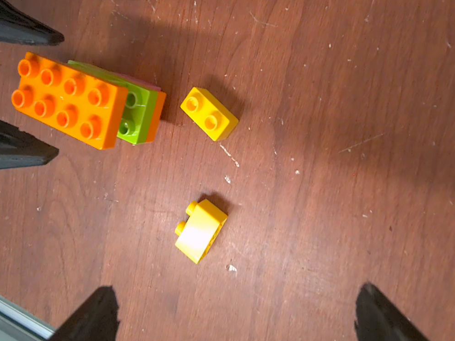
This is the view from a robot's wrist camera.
**How far must the end effector travel sideways and vertically to aim directly at the long orange lego brick seen at (62, 97)? Use a full sentence.**
Along its own axes, the gripper should go toward the long orange lego brick seen at (62, 97) by 97 mm left and 27 mm up.

**Question for the scene: gripper goes 220 mm ahead in its facing direction — is the long orange lego brick seen at (62, 97) still beyond it?**
No.

